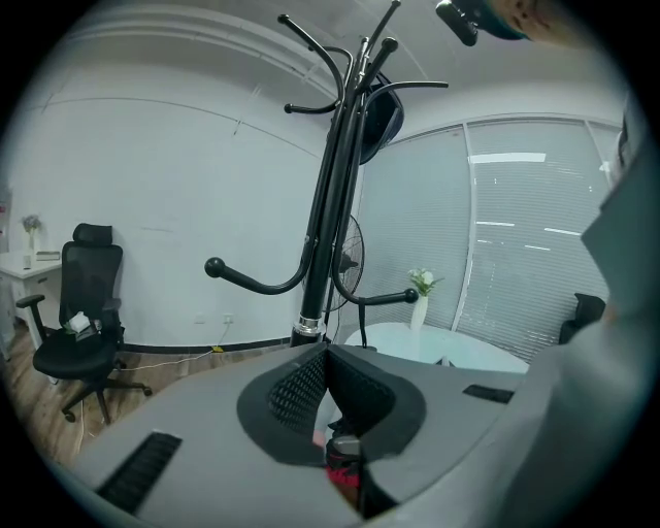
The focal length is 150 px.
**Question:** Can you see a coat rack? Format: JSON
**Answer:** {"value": true}

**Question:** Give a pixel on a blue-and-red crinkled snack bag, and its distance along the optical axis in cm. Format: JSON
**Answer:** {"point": null, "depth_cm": null}

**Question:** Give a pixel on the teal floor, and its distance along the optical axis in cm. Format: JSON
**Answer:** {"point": null, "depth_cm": null}

